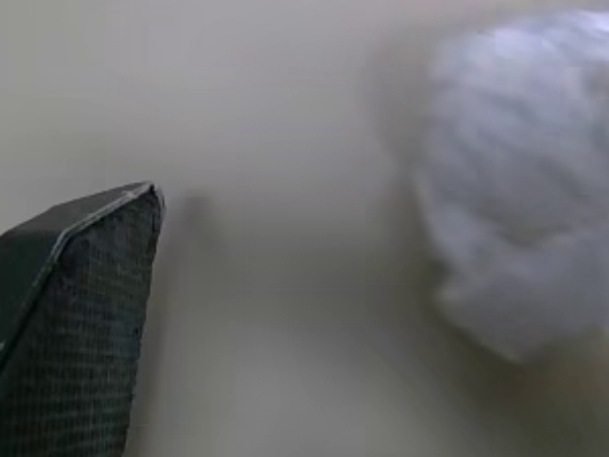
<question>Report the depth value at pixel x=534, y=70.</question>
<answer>10.6 cm.</answer>
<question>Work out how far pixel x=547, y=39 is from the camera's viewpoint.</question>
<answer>10.8 cm.</answer>
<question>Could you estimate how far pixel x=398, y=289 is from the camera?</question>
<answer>10.4 cm.</answer>
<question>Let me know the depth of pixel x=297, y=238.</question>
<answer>10.9 cm.</answer>
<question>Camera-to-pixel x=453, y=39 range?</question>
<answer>12.8 cm.</answer>
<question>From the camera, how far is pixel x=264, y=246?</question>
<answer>10.8 cm.</answer>
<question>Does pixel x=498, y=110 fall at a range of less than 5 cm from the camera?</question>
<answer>No.</answer>
